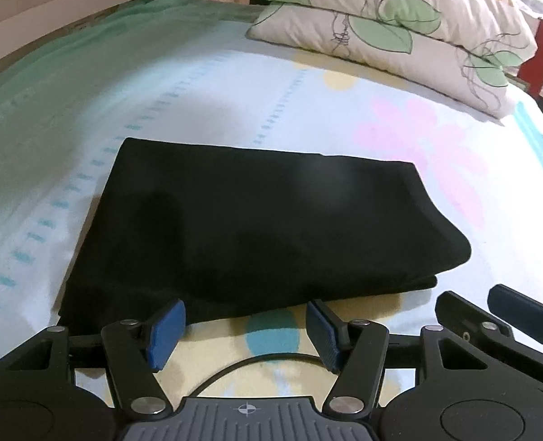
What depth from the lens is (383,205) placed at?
30.9cm

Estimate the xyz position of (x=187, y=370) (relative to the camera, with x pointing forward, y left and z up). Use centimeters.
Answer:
(20.0, 5.5, -10.0)

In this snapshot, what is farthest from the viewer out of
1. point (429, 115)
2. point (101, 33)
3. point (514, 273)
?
point (101, 33)

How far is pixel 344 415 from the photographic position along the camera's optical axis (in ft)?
0.188

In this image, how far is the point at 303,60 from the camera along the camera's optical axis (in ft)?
2.018

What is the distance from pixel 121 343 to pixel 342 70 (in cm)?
64.8

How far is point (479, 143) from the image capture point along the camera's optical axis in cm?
50.6

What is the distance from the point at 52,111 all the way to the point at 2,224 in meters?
0.223

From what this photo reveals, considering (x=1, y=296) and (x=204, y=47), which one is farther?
(x=204, y=47)

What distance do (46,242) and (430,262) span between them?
0.332 meters

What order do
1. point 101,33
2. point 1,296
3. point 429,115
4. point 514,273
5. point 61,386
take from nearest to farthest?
point 61,386 → point 1,296 → point 514,273 → point 429,115 → point 101,33

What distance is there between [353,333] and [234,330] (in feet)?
0.468

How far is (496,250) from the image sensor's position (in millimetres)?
326

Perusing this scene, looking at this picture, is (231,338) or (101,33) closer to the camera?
(231,338)

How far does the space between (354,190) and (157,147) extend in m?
0.196

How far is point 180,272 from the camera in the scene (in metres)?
0.232

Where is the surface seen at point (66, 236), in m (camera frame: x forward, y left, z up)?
(0.254, 0.180, -0.013)

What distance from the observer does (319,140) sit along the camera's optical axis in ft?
1.357

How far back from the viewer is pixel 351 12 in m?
0.580

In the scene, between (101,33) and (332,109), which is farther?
(101,33)

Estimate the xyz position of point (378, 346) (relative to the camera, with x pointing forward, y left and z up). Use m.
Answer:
(0.086, -0.031, -0.035)

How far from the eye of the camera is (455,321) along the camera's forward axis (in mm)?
138

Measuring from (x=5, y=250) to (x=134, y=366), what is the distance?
0.854 ft
